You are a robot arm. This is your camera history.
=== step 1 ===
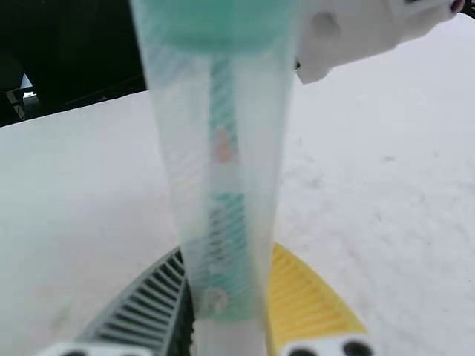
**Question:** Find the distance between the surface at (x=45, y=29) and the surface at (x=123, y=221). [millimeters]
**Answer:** 419 millimetres.

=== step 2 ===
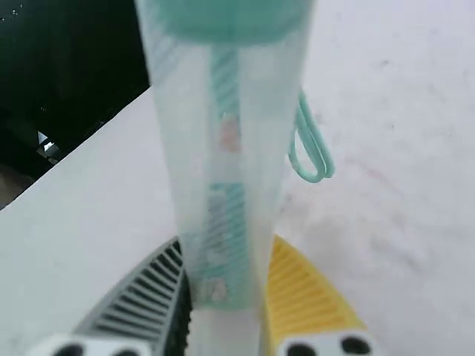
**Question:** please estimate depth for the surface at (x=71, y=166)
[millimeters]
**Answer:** 468 millimetres.

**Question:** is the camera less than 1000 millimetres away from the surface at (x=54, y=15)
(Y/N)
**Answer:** Y.

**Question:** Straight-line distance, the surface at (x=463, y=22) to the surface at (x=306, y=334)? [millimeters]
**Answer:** 349 millimetres.

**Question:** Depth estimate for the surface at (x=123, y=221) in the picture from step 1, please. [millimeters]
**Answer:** 303 millimetres.

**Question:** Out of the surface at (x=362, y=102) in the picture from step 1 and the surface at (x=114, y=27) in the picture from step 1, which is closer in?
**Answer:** The surface at (x=362, y=102) in the picture from step 1.

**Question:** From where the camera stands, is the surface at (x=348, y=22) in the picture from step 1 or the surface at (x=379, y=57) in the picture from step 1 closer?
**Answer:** The surface at (x=348, y=22) in the picture from step 1.

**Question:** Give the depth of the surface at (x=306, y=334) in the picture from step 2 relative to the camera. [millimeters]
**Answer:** 97 millimetres.

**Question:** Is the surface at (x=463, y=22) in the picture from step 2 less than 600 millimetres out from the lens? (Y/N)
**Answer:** Y.

